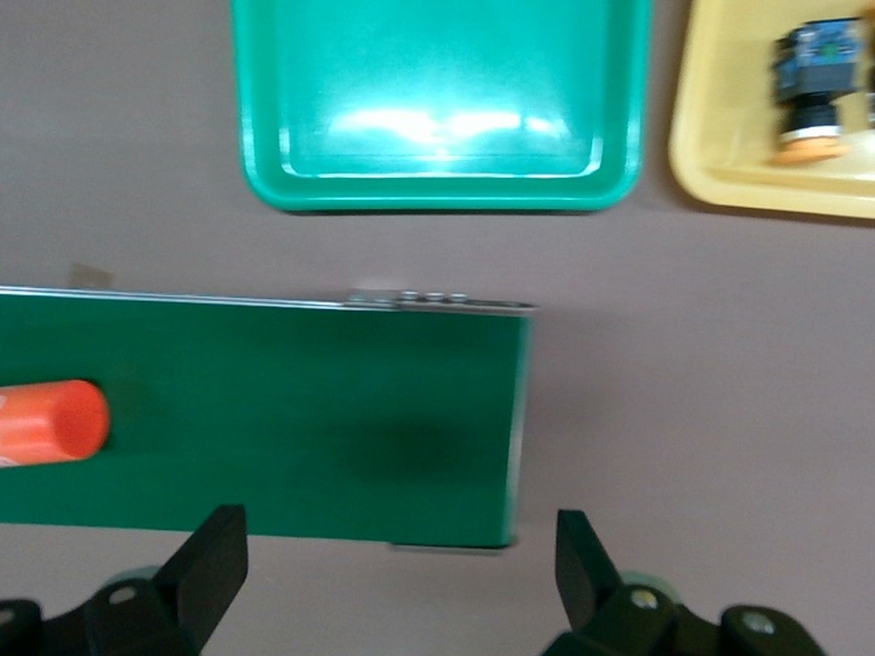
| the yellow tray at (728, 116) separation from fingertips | 33.8 cm |
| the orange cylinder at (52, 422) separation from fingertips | 23.7 cm |
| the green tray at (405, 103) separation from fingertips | 27.9 cm |
